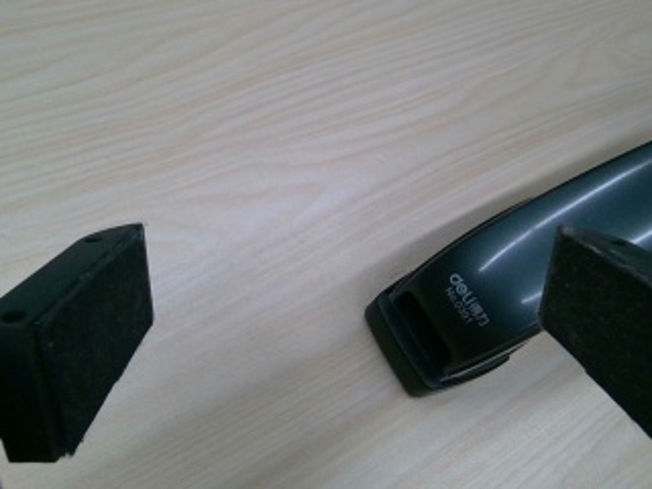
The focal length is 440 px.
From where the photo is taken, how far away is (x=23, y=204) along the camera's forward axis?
0.653 ft

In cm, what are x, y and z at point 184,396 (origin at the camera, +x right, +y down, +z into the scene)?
(-5.6, 6.0, 17.4)

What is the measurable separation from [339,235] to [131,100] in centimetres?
13.6

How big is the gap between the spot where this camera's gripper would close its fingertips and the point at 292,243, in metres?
0.105

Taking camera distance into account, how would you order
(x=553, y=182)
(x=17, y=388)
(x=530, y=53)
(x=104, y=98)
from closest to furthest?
(x=17, y=388), (x=104, y=98), (x=553, y=182), (x=530, y=53)

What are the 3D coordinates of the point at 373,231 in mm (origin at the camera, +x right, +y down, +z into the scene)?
(24, -7, 225)

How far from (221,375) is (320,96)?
16.9cm

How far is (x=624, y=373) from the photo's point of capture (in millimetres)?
78

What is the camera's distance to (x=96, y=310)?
7.6 cm

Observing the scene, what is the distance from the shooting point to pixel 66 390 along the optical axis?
0.067m

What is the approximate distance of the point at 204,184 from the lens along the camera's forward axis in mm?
221

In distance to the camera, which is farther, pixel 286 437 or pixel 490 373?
pixel 490 373

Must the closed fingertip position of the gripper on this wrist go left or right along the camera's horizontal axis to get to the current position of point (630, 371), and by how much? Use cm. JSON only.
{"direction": "right", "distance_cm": 4.5}

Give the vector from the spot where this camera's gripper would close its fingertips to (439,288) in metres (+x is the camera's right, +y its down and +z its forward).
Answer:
(0.036, 0.015, 0.058)

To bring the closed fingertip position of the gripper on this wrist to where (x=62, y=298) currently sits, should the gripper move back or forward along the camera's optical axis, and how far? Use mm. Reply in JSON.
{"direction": "back", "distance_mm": 45}

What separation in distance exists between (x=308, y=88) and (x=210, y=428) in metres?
0.193

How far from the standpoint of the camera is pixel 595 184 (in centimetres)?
18.7

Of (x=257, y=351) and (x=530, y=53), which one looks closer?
(x=257, y=351)

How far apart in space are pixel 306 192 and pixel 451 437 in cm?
13.2

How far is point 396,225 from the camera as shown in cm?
22.9

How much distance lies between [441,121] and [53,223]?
8.54 inches

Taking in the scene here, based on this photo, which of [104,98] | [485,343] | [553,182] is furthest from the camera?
[553,182]

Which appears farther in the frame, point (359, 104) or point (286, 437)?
point (359, 104)

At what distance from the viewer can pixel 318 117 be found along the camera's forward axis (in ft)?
0.838

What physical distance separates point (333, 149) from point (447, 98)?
0.294 feet

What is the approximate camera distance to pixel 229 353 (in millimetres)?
185

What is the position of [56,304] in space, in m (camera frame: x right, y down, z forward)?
(-0.041, 0.009, 0.066)
